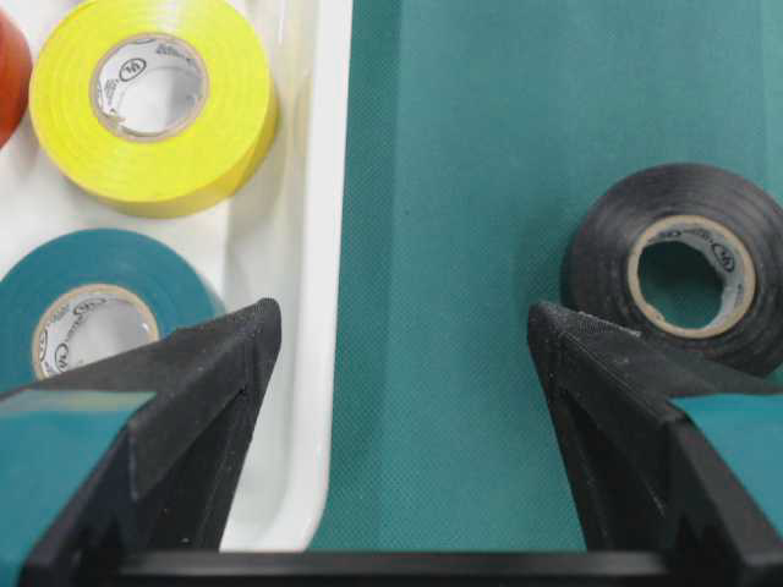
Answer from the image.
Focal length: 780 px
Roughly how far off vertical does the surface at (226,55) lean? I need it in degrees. 87
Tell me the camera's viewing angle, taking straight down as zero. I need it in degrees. 12
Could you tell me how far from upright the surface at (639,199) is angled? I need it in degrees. 88
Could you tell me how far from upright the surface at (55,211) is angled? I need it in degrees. 87
